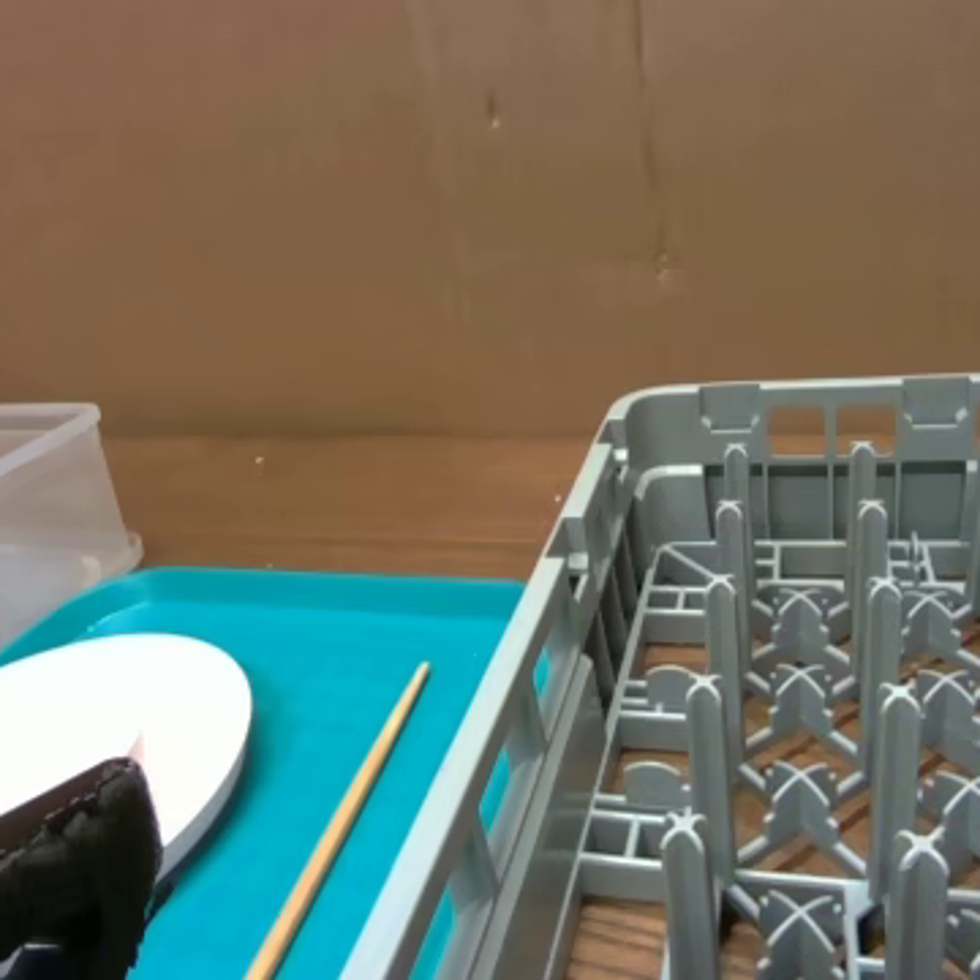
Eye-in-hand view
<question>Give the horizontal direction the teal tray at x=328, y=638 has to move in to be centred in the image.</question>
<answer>Right</answer>
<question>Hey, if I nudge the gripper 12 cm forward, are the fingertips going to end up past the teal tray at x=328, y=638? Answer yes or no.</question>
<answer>No</answer>
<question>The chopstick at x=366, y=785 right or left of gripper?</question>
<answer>Left</answer>
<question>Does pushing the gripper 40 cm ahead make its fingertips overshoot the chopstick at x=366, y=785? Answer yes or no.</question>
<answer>Yes</answer>
